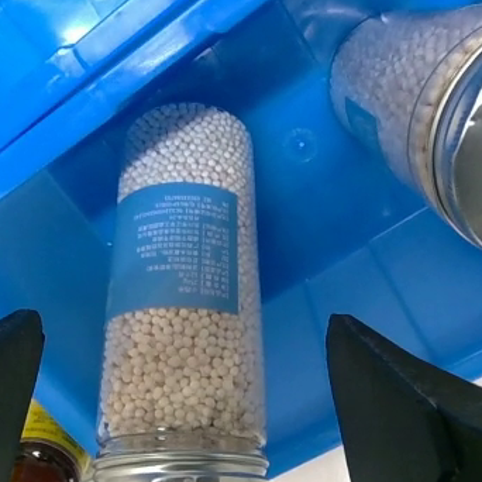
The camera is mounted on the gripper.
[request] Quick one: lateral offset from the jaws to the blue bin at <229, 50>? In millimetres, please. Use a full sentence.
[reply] The sideways correction needed to align the end effector with the blue bin at <229, 50> is 17 mm to the right.
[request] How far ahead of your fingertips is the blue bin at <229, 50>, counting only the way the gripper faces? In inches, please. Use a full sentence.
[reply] Along the tool axis, the blue bin at <229, 50> sits beyond the tool tip by 6.0 in.
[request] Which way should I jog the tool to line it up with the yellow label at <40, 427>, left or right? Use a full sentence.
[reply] Relative to the end effector, the yellow label at <40, 427> falls on the left.
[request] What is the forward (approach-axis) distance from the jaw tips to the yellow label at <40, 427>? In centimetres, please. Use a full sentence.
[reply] Counting only the direction the gripper points, the yellow label at <40, 427> is ahead of the jaw tips by 1.1 cm.
